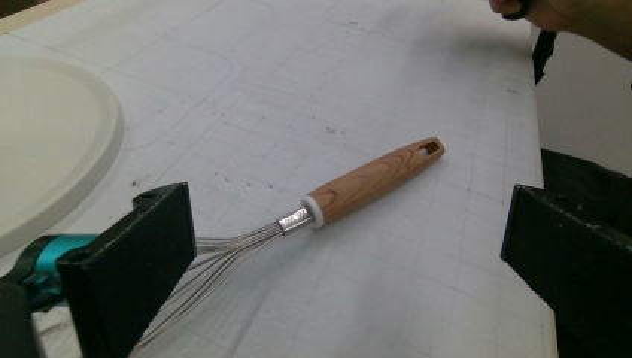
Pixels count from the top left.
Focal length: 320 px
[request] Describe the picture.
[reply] A whisk with a wood-look handle lies on a scuffed white tabletop between two black gripper jaws, with a round white object at the left and part of a person's hand at the top right.
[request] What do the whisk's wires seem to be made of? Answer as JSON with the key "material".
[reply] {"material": "metal"}
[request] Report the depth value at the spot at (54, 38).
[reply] 319 millimeters
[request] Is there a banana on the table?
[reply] No, there is no banana on the table.
